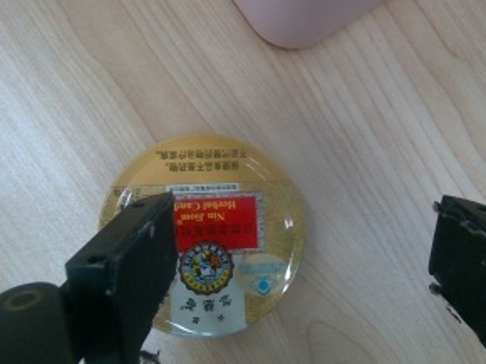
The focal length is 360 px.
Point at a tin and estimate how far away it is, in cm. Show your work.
Pixel: (248, 193)
Endpoints: (162, 141), (259, 319)
Span in pixels = √((259 - 162)² + (319 - 141)²) = 203 px
Actual span ≈ 6.9 cm
Distance from the camera = focal length · actual span / span in pixels = 360 · 6.9 / 203 = 12.2 cm
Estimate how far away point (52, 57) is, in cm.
14.3
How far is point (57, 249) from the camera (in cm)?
13.8
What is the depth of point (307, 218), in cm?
15.5
